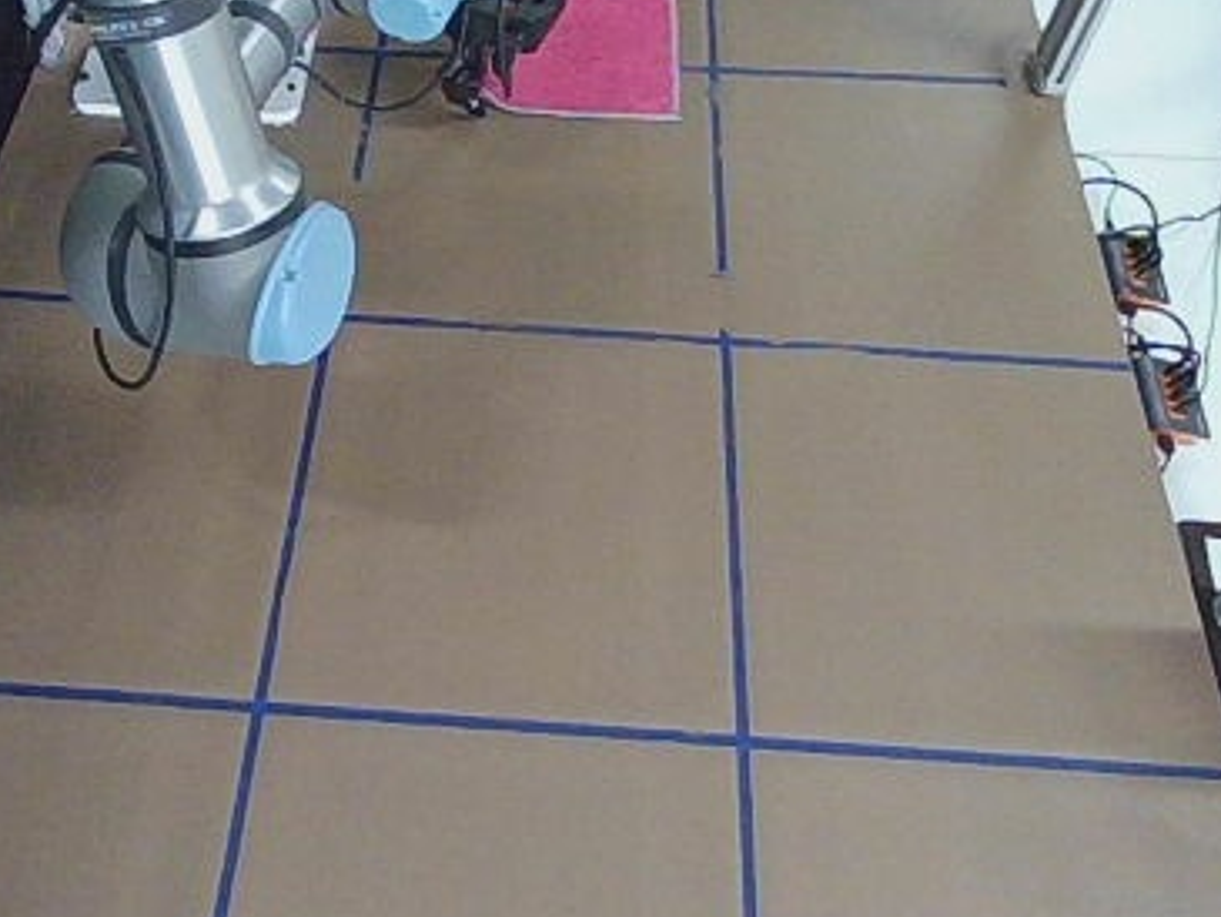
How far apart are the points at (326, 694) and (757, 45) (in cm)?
92.7
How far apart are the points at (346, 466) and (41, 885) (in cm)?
42.2
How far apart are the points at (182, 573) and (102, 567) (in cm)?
7.2
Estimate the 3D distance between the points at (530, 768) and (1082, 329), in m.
0.71
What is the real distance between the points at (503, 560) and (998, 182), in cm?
71.5
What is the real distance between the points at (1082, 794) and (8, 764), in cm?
85.9
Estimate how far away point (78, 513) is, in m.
1.12
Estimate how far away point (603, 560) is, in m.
1.10
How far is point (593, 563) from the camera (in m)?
1.10
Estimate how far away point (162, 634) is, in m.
1.06
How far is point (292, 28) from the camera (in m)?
1.10
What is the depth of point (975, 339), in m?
1.24
